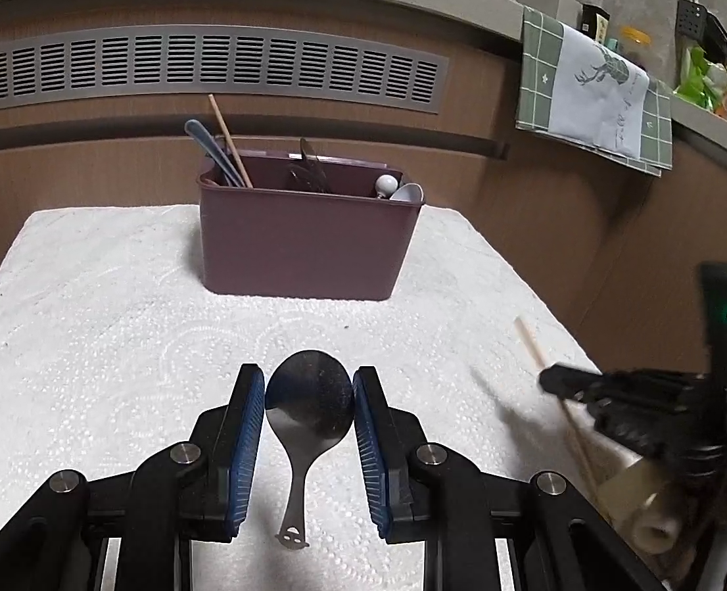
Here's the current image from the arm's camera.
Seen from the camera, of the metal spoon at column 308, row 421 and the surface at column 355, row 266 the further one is the surface at column 355, row 266.
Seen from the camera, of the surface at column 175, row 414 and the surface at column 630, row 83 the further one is the surface at column 630, row 83.
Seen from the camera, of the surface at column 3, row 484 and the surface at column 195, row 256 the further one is the surface at column 195, row 256.
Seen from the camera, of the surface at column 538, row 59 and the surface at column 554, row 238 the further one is the surface at column 554, row 238.
